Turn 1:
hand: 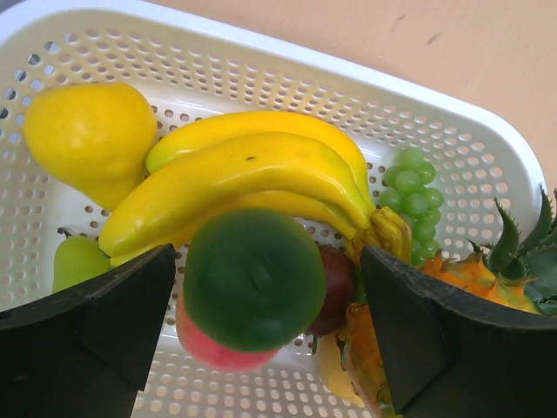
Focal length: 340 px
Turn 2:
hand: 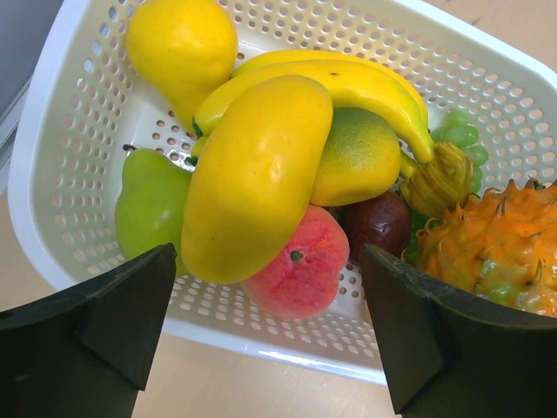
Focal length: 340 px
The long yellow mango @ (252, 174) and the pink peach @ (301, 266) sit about 3.2 inches from each other.
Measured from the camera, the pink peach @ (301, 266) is 8.5 inches away.
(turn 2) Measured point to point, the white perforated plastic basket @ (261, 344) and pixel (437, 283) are 5.0 inches apart.
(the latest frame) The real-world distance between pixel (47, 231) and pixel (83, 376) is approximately 5.2 inches.
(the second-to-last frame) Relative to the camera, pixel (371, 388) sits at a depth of 6.6 inches.
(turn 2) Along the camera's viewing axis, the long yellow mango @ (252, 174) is 6.3 inches out.
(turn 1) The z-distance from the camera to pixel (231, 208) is 8.2 inches.
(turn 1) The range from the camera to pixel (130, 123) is 7.8 inches.
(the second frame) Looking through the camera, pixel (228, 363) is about 10.9 inches away.
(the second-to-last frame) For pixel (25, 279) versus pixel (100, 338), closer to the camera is pixel (100, 338).
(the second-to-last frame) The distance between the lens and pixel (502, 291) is 6.5 inches.
